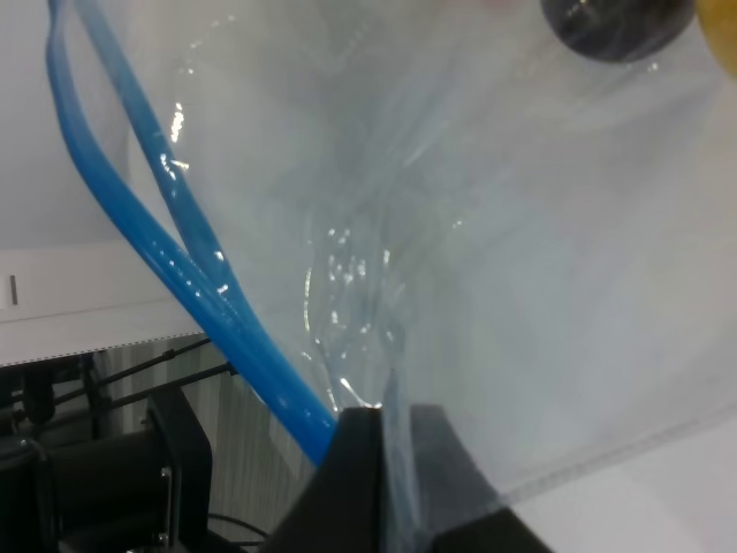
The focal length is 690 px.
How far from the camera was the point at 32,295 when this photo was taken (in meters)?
0.936

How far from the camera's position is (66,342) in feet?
3.254

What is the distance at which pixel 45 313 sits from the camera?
965 mm

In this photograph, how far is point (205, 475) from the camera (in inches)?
23.43

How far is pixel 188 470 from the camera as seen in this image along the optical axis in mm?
584

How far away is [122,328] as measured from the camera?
1016 millimetres

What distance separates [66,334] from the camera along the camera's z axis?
38.87 inches

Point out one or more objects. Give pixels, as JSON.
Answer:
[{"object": "blue strip", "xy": [197, 289]}]

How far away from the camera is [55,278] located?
0.929 meters
